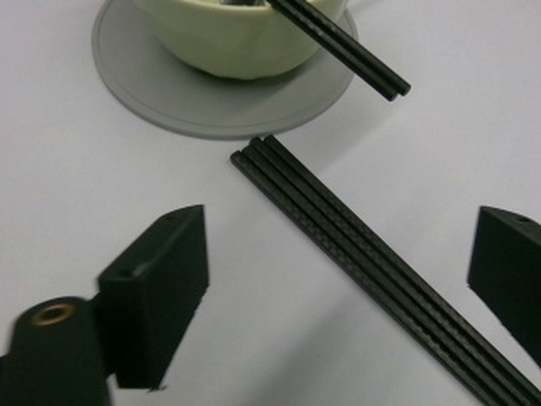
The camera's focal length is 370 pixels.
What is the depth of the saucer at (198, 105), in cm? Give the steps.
Actual size ≈ 13.6 cm
Edges: (93, 51), (324, 109)
Apparent size = sqrt((324 - 93)^2 + (109 - 51)^2) = 238 px
Distance = focal length * actual size / apparent size = 370 * 13.6 / 238 = 21.1 cm
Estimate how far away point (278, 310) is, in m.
0.159
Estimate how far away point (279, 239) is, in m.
0.174
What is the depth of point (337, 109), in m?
0.211
